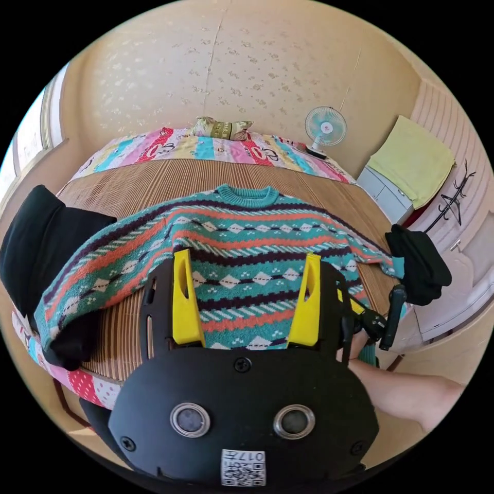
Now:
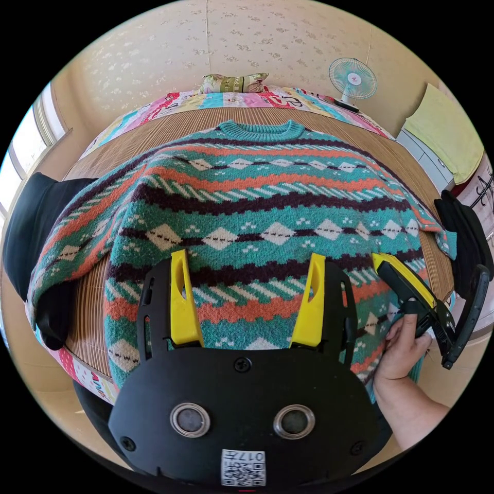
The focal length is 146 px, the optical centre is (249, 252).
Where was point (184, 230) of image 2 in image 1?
[209, 275]
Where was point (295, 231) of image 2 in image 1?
[271, 276]
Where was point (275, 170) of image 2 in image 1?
[258, 235]
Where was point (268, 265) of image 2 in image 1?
[258, 296]
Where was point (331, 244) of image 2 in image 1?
[292, 283]
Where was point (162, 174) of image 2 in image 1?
[190, 236]
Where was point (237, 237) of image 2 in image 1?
[239, 281]
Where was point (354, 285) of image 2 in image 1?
hidden
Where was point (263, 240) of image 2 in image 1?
[254, 282]
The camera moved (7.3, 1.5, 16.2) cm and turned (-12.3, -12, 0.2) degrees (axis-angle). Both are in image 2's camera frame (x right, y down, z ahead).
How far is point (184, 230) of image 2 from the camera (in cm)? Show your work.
Match in image 1: (209, 275)
Lens distortion: small
Without the rotation = (209, 275) rotated by (12.3, 12, -0.2) degrees = (241, 243)
Parallax in x = 241 - 184 = 57 px
Pixels from centre = 241 - 249 = -8 px
Depth = (focal length * move right - pixels from centre * move ahead) / parallax = (146 * 7.3 - (-8) * 16.2) / 57 = (1065.8 - (-129.6)) / 57 = 1195.4 / 57 = 21.0 cm
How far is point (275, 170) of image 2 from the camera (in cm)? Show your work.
Match in image 1: (258, 235)
Lens distortion: too large to triangulate
Depth ≈ 27.2 cm
